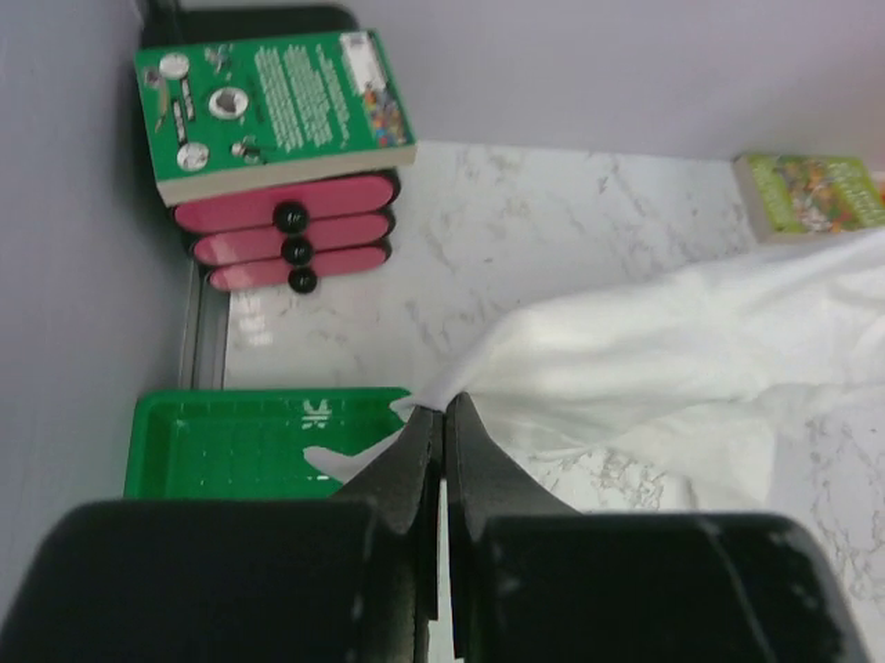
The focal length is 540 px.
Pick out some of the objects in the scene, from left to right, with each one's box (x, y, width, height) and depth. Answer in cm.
- green tray: [124, 388, 284, 112]; 52.5 cm
- green book: [136, 32, 280, 174]; 41.2 cm
- green book: [734, 155, 151, 87]; 73.1 cm

